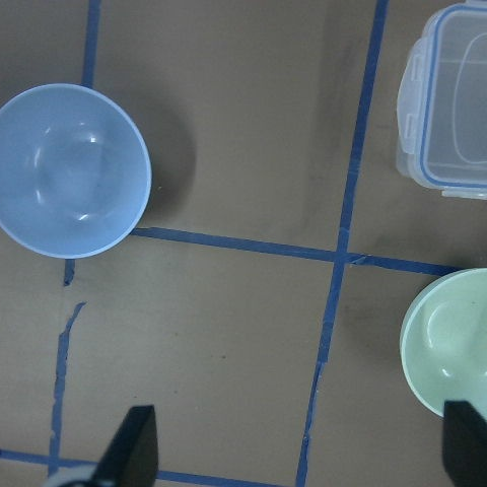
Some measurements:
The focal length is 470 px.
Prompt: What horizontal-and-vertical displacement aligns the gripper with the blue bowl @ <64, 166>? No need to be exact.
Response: Left by 190 millimetres, then up by 97 millimetres

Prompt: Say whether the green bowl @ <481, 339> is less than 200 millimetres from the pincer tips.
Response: Nope

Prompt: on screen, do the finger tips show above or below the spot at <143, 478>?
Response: Above

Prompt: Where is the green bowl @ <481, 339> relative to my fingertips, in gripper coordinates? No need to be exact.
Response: Right by 192 millimetres, then down by 62 millimetres, then forward by 275 millimetres

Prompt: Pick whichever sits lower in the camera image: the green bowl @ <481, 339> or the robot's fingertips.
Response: The robot's fingertips

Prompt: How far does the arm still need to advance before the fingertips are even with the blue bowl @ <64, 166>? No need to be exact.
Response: 275 millimetres

